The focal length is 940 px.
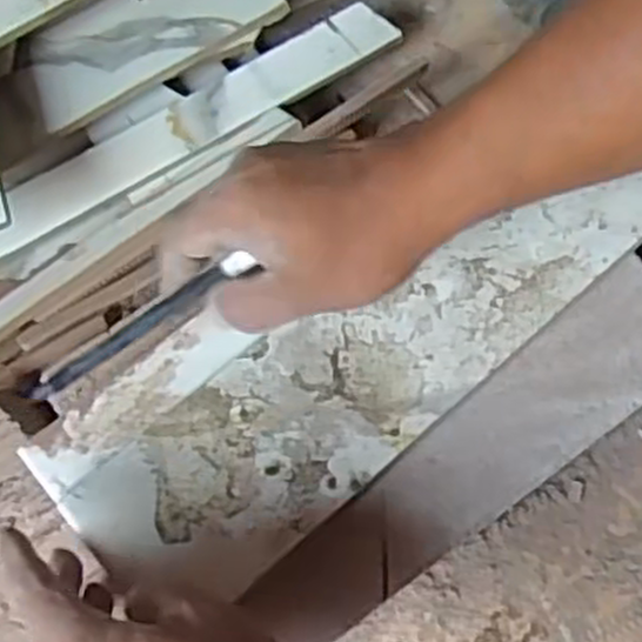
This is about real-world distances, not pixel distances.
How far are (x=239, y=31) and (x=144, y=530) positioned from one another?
12.01 inches

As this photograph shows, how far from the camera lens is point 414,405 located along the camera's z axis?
47.0cm

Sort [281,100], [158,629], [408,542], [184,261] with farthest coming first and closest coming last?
[281,100], [408,542], [184,261], [158,629]

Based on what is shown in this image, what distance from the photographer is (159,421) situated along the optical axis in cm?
46.8

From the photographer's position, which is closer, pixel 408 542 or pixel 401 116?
pixel 408 542

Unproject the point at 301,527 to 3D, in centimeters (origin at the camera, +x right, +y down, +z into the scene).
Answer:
(-0.9, 9.7, 44.8)

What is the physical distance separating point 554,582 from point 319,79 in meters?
0.329

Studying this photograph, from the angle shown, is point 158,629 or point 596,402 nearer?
point 158,629

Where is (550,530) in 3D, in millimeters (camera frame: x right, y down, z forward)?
(131, 119, 541)

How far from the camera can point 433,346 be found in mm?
481

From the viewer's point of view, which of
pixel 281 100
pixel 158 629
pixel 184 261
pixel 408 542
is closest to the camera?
pixel 158 629

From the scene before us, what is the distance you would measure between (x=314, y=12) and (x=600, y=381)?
31.9 cm

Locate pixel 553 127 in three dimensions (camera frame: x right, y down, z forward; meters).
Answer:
(0.087, -0.073, 0.349)

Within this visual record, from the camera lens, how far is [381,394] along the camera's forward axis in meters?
0.472

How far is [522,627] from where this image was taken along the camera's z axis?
52.5 cm

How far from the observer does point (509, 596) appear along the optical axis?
1.739 feet

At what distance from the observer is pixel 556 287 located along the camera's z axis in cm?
49.4

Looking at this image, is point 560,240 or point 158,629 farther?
point 560,240

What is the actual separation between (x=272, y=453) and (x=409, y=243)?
135 mm

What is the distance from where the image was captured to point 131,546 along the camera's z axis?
1.447 feet

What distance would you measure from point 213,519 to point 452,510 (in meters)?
0.117

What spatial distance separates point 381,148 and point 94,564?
239 millimetres

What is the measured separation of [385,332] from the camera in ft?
1.582
